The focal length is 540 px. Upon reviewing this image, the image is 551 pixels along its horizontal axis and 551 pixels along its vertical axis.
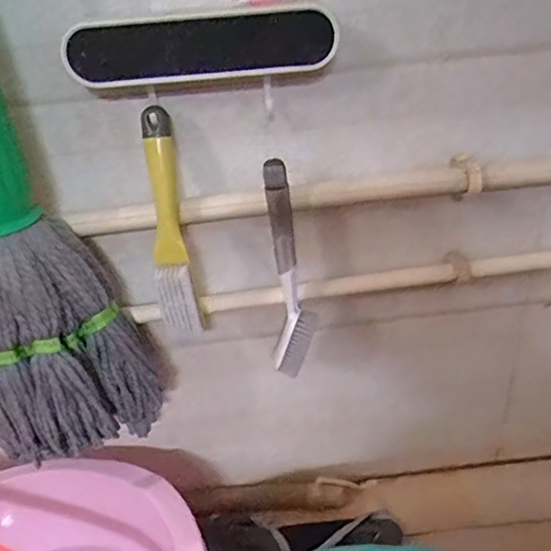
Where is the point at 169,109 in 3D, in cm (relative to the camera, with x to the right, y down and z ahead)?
(-10.1, -16.0, 52.3)

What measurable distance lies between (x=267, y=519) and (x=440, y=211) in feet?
1.60

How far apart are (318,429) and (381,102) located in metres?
0.47

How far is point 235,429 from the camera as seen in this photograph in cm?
76.2

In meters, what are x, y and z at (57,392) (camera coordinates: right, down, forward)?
(-0.209, 0.112, 0.521)

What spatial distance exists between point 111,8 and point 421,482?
0.74 m

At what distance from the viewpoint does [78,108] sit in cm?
50.2

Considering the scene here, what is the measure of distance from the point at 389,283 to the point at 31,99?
1.353 ft

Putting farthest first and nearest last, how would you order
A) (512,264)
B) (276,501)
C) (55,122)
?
(276,501)
(512,264)
(55,122)

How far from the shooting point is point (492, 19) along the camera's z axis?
54.9 cm

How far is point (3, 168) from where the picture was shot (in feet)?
1.45

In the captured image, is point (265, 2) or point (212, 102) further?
point (212, 102)

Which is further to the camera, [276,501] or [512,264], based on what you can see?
[276,501]

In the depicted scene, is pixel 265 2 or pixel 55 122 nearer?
pixel 265 2

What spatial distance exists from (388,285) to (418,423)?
0.917 ft

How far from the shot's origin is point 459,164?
554mm

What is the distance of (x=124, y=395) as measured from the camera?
572mm

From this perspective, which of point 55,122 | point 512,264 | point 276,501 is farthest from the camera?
point 276,501

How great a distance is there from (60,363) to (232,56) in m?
0.32

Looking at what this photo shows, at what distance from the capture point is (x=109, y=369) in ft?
1.81

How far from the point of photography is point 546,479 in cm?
82.1

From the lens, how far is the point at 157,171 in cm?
50.9

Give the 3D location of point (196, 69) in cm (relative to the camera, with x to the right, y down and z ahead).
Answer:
(-7.0, -18.3, 48.2)
